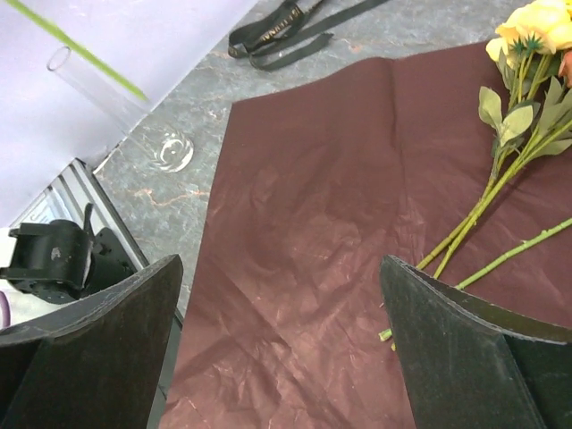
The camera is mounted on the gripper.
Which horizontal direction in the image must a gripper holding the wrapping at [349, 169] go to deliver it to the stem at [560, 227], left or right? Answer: Right
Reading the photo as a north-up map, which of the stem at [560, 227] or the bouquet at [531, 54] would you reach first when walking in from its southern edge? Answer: The stem
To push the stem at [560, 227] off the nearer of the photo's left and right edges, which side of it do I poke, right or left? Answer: Left
